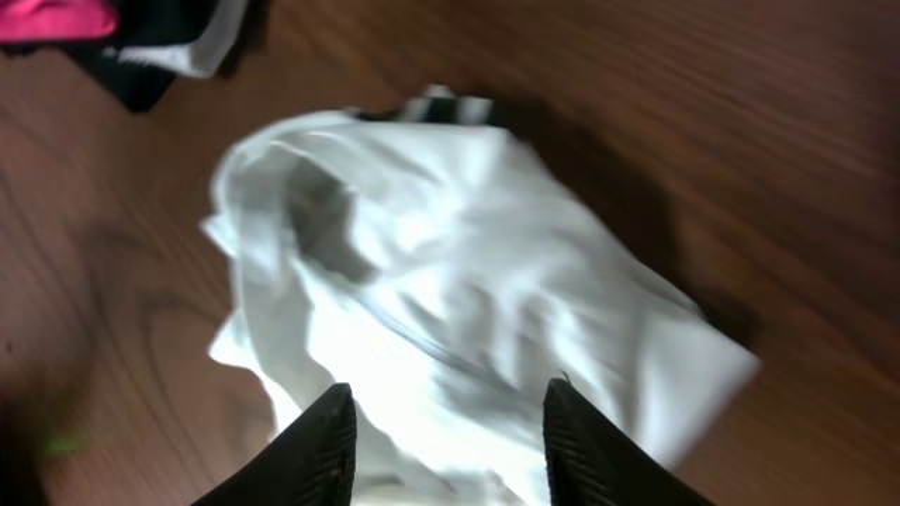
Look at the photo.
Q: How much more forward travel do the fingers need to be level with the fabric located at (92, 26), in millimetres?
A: The approach-axis offset between the TCP and the fabric located at (92, 26) is 240 millimetres.
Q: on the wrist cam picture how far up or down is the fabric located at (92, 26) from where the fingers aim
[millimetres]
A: Looking through the wrist camera, the vertical separation between the gripper's forward line and the fabric located at (92, 26) is 82 millimetres up.
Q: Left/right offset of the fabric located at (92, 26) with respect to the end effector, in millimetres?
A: The left-right offset of the fabric located at (92, 26) with respect to the end effector is 222 millimetres left.
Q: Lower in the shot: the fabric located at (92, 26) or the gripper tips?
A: The gripper tips are lower in the shot.
